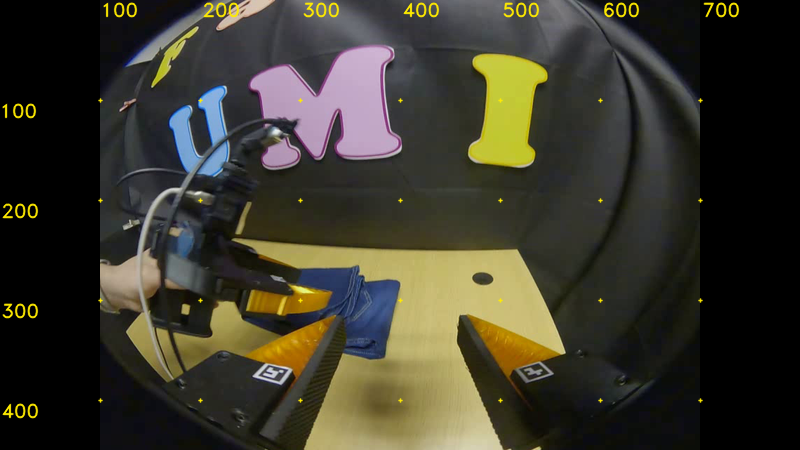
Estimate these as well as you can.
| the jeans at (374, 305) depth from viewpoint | 42 cm. |
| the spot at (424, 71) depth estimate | 36 cm. |
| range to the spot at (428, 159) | 47 cm. |
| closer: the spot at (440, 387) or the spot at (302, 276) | The spot at (440, 387). |
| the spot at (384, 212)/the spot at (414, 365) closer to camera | The spot at (414, 365). |
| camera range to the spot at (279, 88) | 39 cm. |
